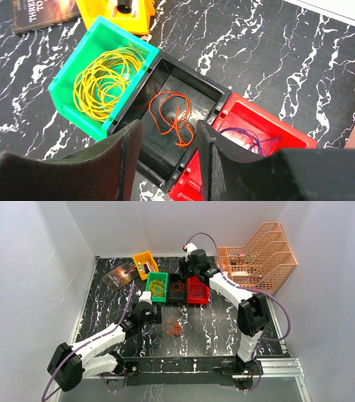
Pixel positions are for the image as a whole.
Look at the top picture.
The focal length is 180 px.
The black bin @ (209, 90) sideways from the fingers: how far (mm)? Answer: Right: 56 millimeters.
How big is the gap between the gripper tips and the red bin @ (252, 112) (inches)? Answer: 5.7 inches.
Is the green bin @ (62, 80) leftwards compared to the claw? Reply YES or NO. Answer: YES.
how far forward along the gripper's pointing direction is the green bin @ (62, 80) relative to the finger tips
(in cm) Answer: 13.0 centimeters.
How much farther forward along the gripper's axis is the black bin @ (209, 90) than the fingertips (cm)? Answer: 10.6 centimeters.
